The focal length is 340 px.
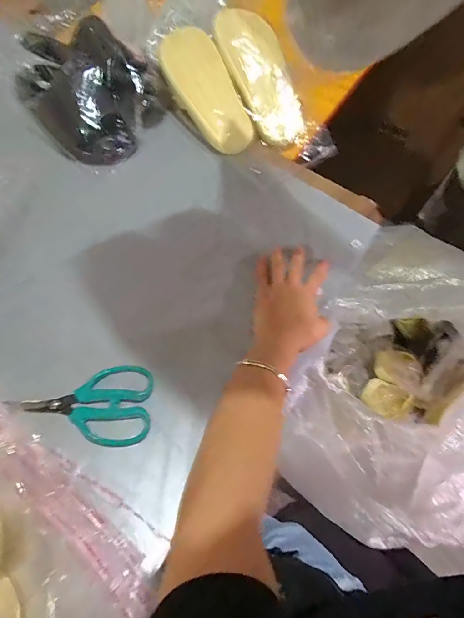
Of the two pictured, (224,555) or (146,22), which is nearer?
(224,555)

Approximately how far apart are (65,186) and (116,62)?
0.205 metres

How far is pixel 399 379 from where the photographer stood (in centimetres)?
91.6

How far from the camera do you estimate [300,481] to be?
587 millimetres

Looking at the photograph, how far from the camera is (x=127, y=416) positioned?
0.370m

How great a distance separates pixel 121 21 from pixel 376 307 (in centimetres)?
74.4

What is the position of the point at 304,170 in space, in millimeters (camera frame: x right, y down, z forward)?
(117, -224, 556)

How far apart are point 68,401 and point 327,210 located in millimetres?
442

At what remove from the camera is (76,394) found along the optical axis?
14.72 inches

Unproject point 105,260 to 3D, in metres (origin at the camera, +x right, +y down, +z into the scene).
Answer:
(-0.173, -0.066, 0.470)

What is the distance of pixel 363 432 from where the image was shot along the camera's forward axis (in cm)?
72.8

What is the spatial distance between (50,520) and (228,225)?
40.1 cm

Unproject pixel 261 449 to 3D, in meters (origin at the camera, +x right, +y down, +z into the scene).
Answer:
(0.023, 0.108, 0.265)

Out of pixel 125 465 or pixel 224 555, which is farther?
pixel 125 465

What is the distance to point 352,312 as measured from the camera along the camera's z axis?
28.88 inches

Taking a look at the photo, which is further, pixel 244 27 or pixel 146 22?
pixel 146 22

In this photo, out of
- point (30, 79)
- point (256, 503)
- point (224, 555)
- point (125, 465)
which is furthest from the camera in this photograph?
point (30, 79)

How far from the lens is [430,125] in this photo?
3.607 ft

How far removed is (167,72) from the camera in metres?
0.575

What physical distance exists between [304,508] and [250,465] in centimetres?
37.0

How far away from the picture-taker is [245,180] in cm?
53.4

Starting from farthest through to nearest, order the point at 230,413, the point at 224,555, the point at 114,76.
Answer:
the point at 114,76
the point at 230,413
the point at 224,555

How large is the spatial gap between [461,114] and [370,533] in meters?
1.143
